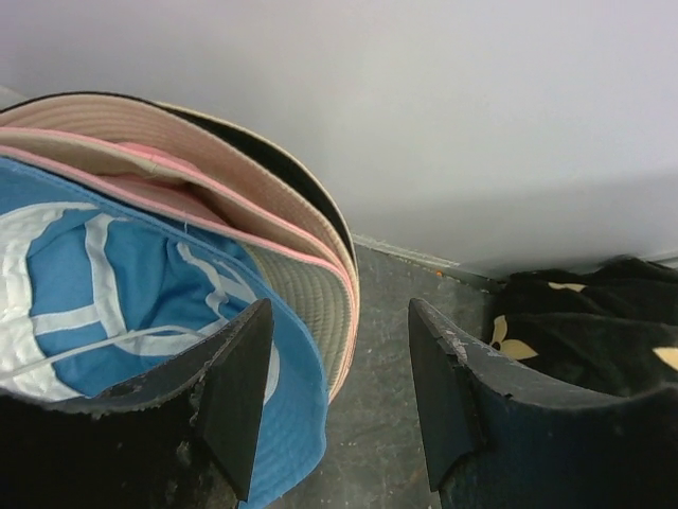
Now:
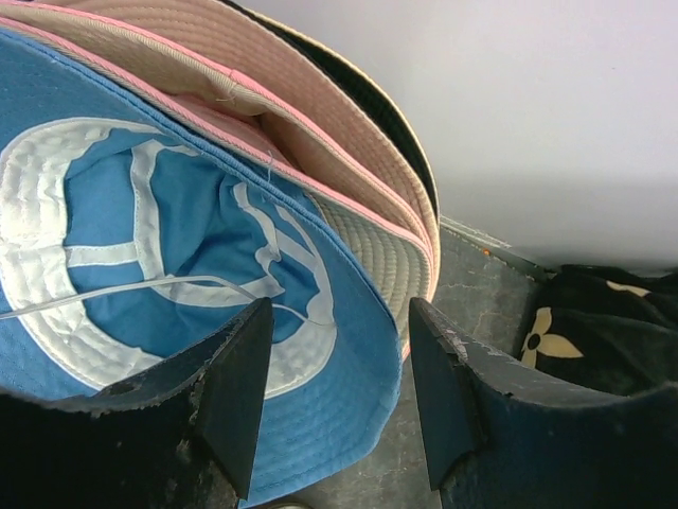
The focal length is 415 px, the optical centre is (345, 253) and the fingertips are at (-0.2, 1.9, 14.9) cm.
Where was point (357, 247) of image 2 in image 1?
[287, 279]
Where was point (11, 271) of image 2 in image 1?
out of view
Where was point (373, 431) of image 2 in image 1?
[321, 436]
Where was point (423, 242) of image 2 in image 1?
[335, 266]
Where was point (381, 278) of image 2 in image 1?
[313, 302]
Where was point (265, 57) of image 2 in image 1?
[185, 138]
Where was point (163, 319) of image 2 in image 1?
[129, 372]
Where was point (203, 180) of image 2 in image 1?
[152, 242]
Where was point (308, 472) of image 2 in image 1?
[274, 486]
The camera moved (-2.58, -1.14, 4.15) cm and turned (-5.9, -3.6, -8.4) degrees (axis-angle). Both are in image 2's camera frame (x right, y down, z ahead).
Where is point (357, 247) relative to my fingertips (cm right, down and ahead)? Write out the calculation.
Match in image 1: (287, 279)
Lens distortion: small
Without the rotation = (287, 279) rotated by (5.9, 3.6, 8.4) degrees = (313, 230)
Disparity in x = 313 - 357 = -44 px
Pixels from centre = 313 - 345 = -32 px
Depth = (focal length * move right - pixels from centre * move ahead) / disparity = (415 * (-2.58) - (-32) * 4.15) / (-44) = (-1070.7 - (-132.8)) / (-44) = -937.9 / (-44) = 21.3 cm
Right of the camera = (x - centre x) * depth / focal length = (357 - 345) * 21.3 / 415 = 0.6 cm
Down from the camera = (y - centre y) * depth / focal length = (247 - 253) * 21.3 / 415 = -0.3 cm
From the fingertips = (right, down, depth) - fingertips = (0.6, -0.3, 21.3) - (-0.2, 1.9, 14.9) = (0.8, -2.2, 6.4) cm
Between the fingers? no
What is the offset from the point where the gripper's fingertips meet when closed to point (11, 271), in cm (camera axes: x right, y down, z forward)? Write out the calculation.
Match in image 1: out of view, so can't triangulate
Depth by eye: about 20.9 cm
Right of the camera: about -17.1 cm
Down from the camera: about 0.9 cm
From the fingertips = (right, down, depth) - fingertips = (-17.1, 0.9, 20.9) - (-0.2, 1.9, 14.9) = (-16.9, -1.0, 6.0) cm
Between the fingers? no
